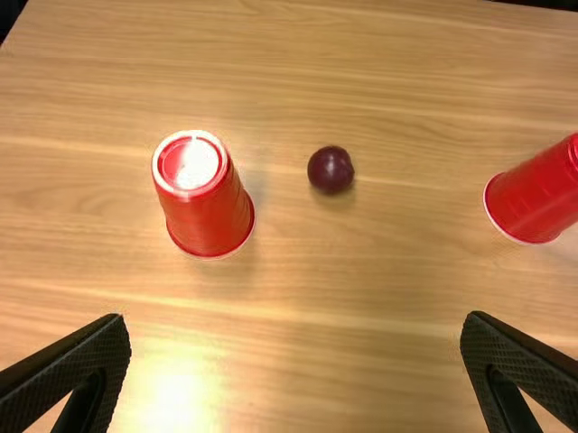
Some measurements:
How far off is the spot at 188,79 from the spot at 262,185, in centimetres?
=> 18.1 centimetres
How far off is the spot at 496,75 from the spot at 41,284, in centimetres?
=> 61.6 centimetres
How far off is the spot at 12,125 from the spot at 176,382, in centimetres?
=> 35.4 centimetres
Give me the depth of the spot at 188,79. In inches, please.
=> 17.9 inches
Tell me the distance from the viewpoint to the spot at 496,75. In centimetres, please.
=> 49.4 centimetres
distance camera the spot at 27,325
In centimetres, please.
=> 32.8 centimetres
